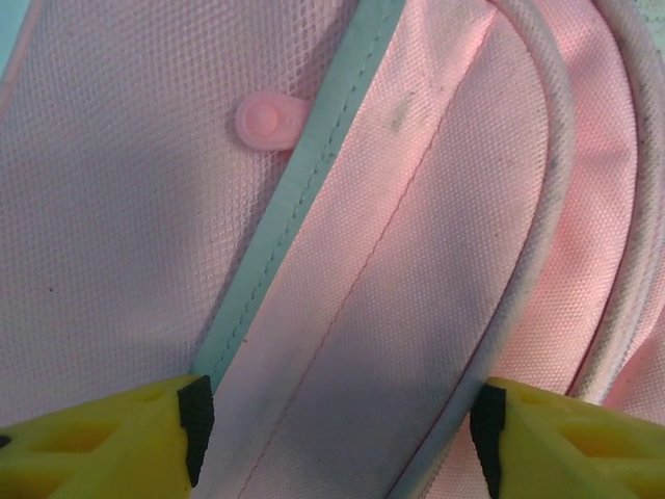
[request] Measure the surface at (322, 473) to the surface at (160, 289), straight line. No need to be exact. Tell me briefly.
[reply] Roughly 2 inches.
[request] how far apart the surface at (649, 346) and the surface at (489, 258)
No need to be exact. Tell me briefly.
[reply] Straight line: 2 inches.
[request] how far is the surface at (51, 171) from the surface at (284, 352) in real life
No need to be exact. Tell me briefly.
[reply] The distance is about 3 inches.
[request] What is the distance between the camera and the surface at (649, 346)? No need to be exact. Tell me briefly.
[reply] That's 4 inches.
[request] What is the distance between the camera and the surface at (489, 258)? No need to be exact. Tell me briefly.
[reply] That's 3 inches.
